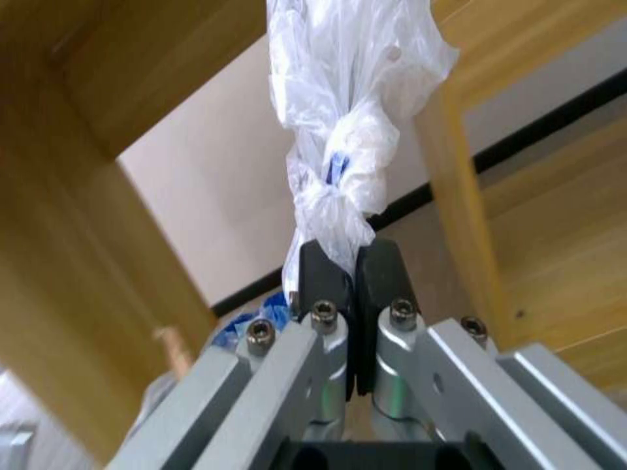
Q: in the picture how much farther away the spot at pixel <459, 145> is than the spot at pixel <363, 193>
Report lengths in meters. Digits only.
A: 0.204
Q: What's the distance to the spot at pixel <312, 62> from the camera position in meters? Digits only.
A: 0.134
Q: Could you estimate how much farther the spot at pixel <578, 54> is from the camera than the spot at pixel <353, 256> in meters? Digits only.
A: 0.699
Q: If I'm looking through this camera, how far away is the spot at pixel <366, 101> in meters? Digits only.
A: 0.129
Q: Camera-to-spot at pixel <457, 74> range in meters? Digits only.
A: 0.305
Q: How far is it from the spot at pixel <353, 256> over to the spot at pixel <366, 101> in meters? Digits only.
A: 0.048
